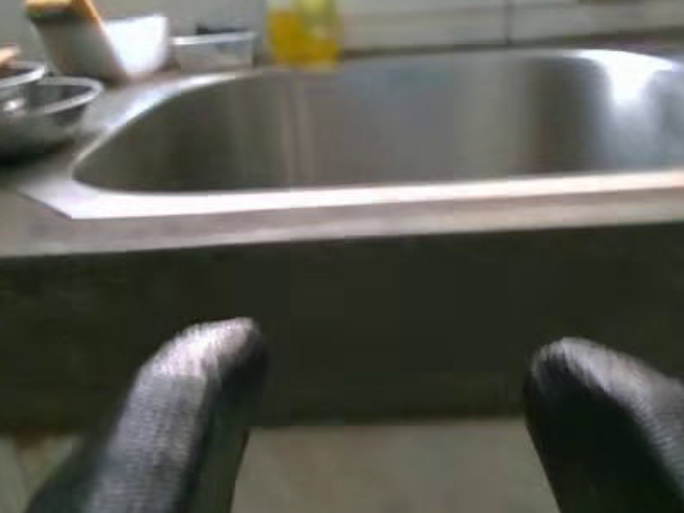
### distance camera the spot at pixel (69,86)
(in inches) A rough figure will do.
20 inches

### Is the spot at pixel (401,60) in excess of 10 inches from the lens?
Yes

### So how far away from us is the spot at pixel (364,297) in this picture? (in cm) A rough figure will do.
26 centimeters

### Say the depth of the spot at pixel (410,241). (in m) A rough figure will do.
0.25 meters

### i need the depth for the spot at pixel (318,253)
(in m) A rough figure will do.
0.26 meters

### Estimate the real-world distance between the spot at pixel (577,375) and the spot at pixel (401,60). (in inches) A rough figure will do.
27 inches

